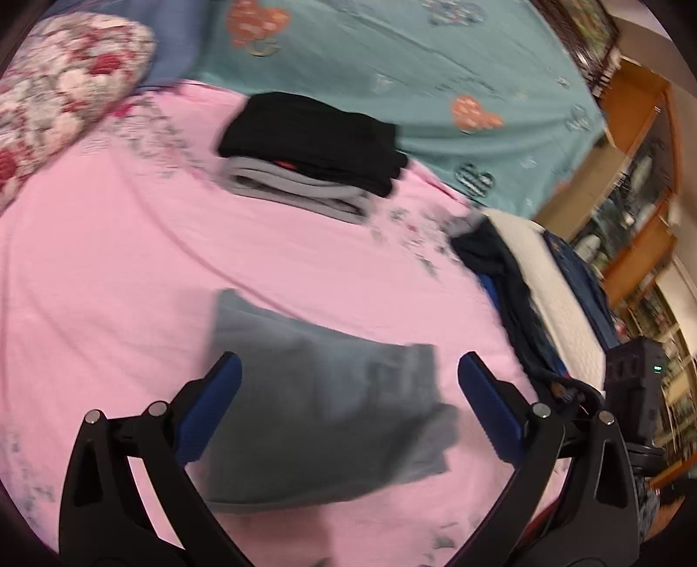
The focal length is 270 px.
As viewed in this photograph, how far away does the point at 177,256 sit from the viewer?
24.0cm

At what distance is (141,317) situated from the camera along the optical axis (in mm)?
184

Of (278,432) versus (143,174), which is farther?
(143,174)

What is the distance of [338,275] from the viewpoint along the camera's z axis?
338 millimetres

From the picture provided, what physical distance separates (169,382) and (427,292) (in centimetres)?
36.4

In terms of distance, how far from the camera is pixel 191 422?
62mm

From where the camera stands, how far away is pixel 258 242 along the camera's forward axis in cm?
30.6

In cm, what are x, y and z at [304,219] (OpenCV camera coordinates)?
(-6.2, -8.2, 37.0)

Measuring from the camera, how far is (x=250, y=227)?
12.37 inches

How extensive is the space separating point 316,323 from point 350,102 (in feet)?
1.723

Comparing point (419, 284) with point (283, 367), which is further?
point (419, 284)

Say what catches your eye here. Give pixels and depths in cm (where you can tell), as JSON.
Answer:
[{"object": "teal cover", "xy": [414, 57], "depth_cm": 44.8}, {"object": "grey pants", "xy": [323, 406], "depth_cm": 21.3}, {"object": "flowered pillow", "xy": [65, 83]}, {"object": "pink sheet", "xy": [131, 262], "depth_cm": 20.6}]

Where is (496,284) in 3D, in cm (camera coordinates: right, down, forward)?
(32.3, 1.6, 52.3)

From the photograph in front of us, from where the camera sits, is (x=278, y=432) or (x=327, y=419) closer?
(x=278, y=432)

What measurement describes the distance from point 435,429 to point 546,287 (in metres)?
0.531

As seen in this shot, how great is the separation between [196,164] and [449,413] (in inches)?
18.62

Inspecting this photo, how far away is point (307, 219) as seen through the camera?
1.221 feet

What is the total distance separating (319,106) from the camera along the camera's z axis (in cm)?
37.3
